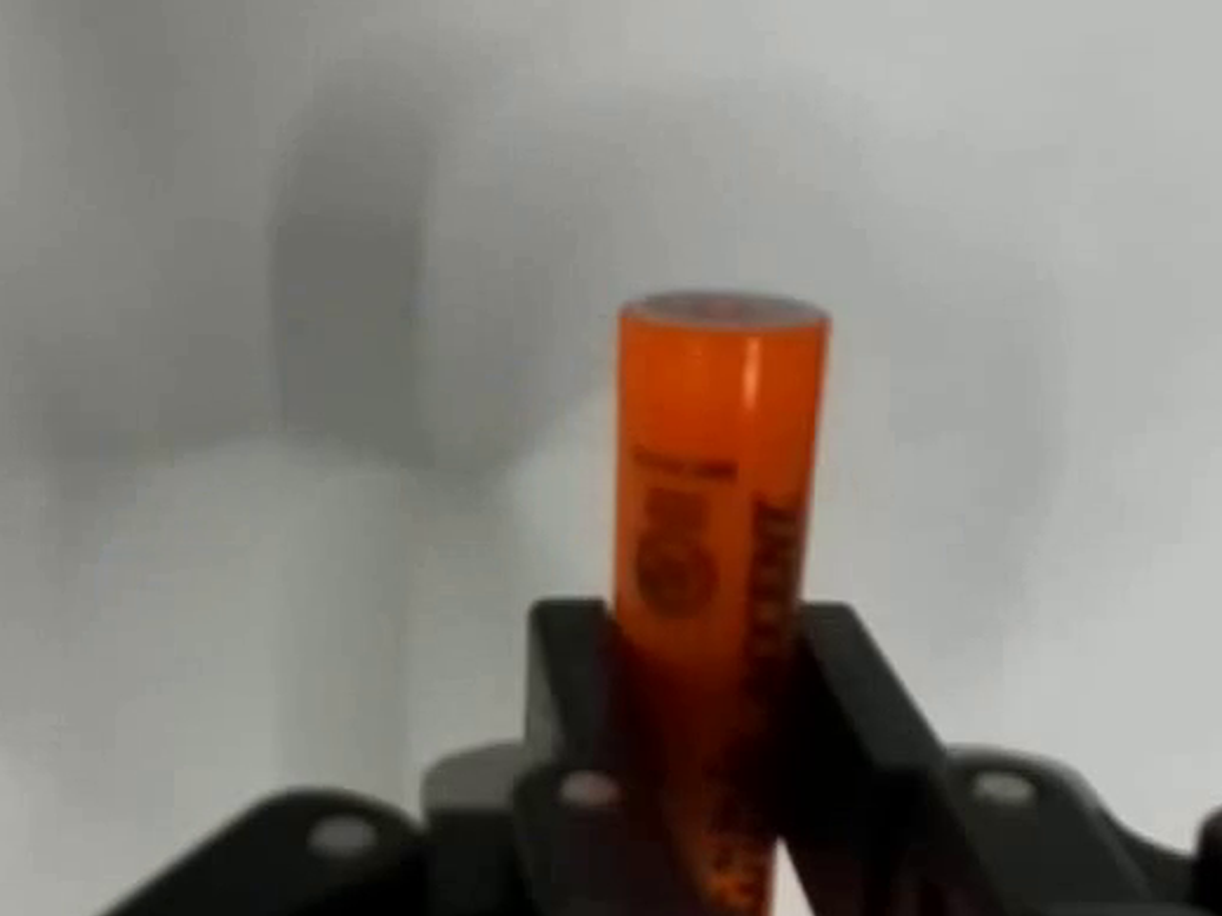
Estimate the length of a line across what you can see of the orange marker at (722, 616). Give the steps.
True size ~ 1.6 cm
Edges: (612, 606), (793, 623)
Apparent size = sqrt((793 - 612)**2 + (623 - 606)**2) = 182 px
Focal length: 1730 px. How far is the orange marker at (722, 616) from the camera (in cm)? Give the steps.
Depth = focal length * true size / apparent size = 1730 * 1.6 / 182 = 15.2 cm
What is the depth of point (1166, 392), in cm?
24.1
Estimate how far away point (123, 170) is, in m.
0.210
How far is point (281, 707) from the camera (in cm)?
23.9
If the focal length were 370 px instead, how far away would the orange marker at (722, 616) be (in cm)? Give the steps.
Depth = focal length * true size / apparent size = 370 * 1.6 / 182 = 3.3 cm
